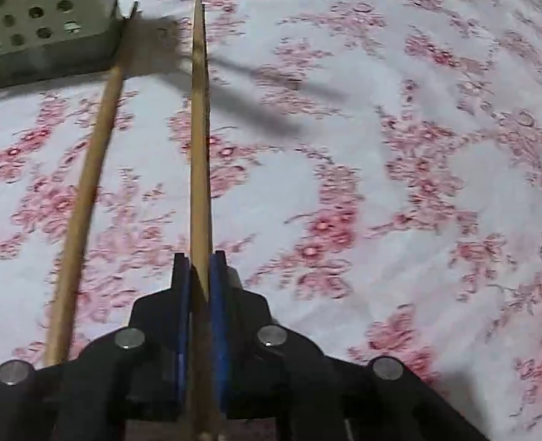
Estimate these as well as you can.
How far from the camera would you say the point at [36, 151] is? 15.6cm
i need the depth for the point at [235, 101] 17.8cm
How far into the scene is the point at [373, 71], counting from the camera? 19.7cm
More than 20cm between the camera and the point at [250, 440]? No
